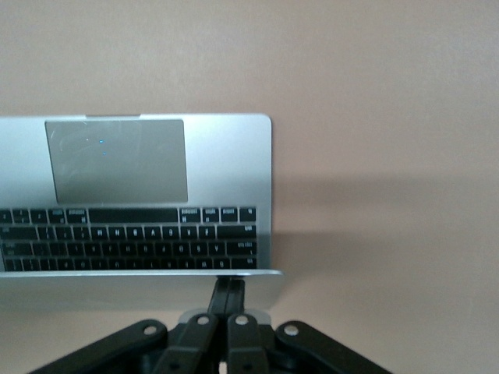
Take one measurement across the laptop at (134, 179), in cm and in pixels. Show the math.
Actual size ~ 16.8 cm
Edges: (134, 115), (136, 273)
Apparent size = sqrt((136 - 134)**2 + (273 - 115)**2) = 158 px
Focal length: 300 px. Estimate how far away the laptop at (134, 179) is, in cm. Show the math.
Distance from the camera = focal length * actual size / apparent size = 300 * 16.8 / 158 = 31.9 cm
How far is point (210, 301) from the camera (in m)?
0.136
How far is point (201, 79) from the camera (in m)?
0.291
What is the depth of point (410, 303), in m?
0.343
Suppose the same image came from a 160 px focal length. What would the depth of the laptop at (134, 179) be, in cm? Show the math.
Distance from the camera = focal length * actual size / apparent size = 160 * 16.8 / 158 = 17.0 cm
